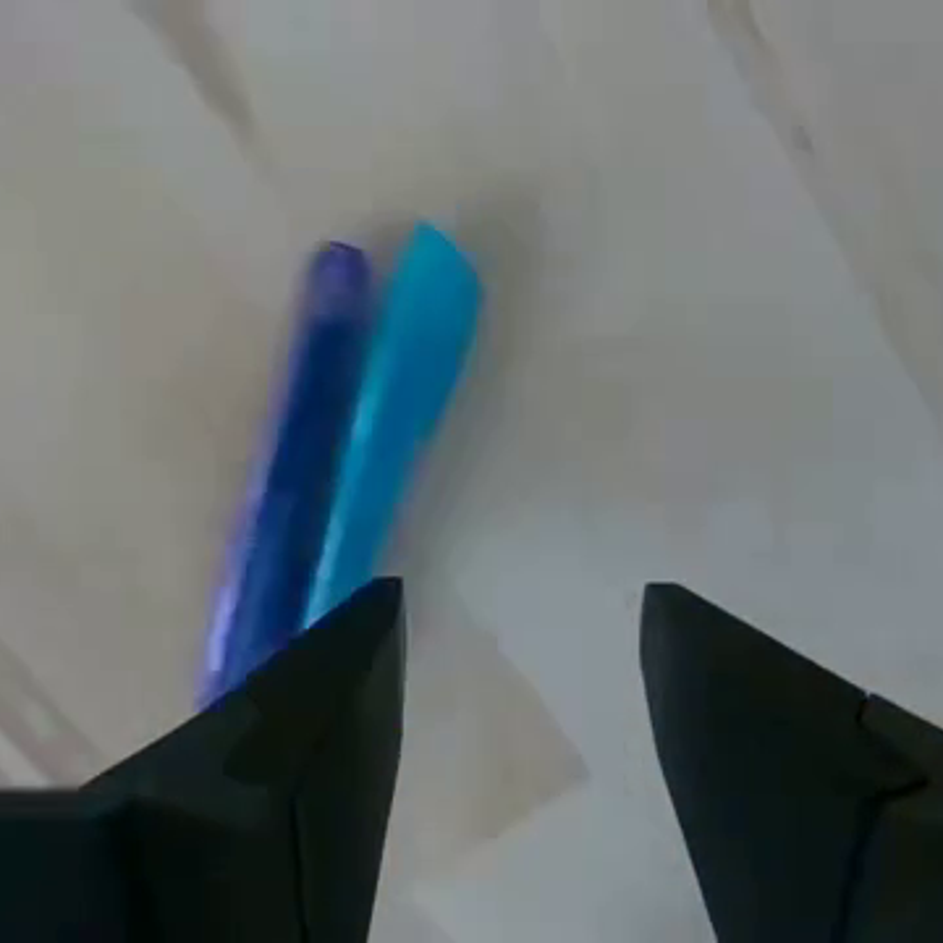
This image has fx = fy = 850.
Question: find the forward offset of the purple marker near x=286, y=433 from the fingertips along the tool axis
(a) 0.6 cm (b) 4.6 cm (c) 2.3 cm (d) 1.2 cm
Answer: b

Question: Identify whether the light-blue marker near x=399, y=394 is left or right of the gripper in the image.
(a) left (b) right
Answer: a

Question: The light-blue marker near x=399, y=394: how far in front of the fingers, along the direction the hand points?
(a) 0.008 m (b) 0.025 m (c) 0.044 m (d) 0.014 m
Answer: c

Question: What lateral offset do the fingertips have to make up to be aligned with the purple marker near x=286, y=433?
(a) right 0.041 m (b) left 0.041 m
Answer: b

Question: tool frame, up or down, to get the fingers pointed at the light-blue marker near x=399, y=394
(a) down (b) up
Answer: b

